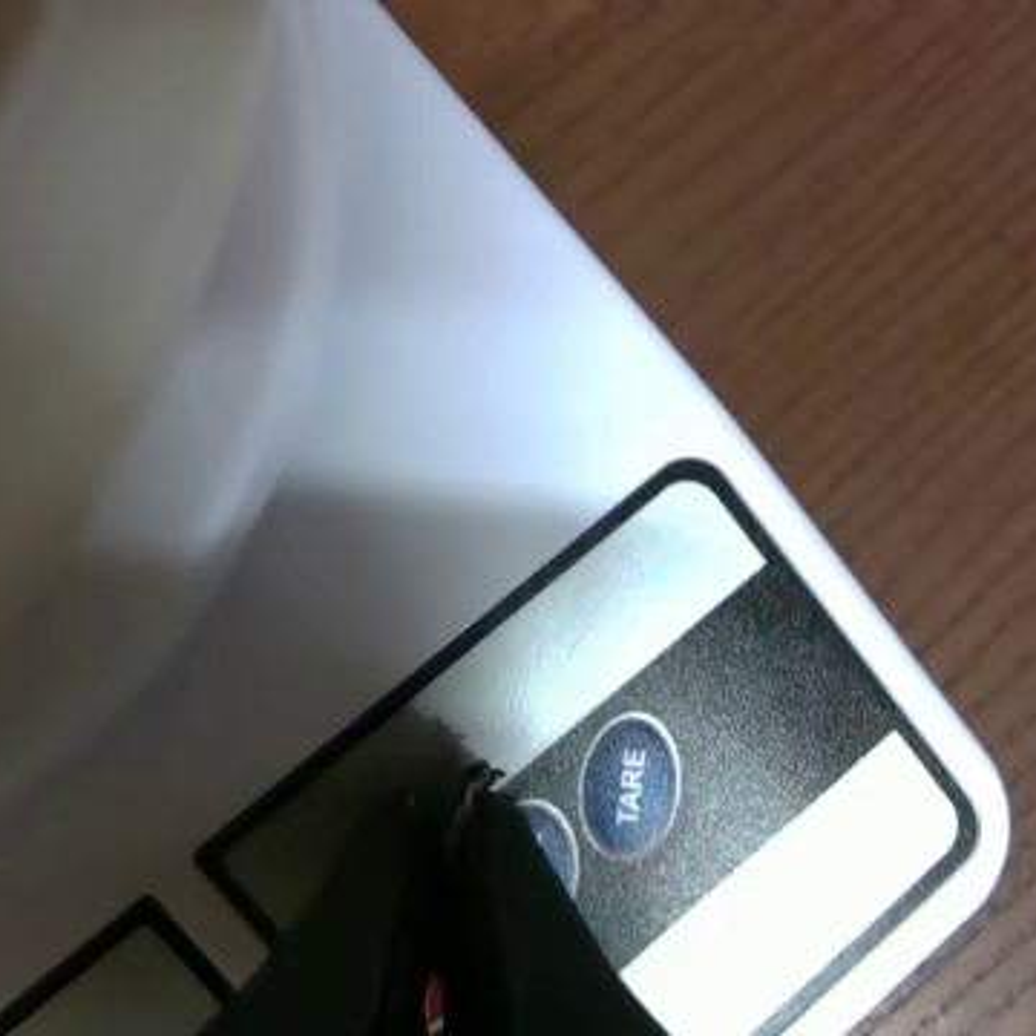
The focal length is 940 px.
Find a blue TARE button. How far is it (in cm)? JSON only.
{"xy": [625, 781], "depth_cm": 9.9}
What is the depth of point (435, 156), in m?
0.103
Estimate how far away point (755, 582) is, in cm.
10.1
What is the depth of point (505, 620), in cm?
9.9
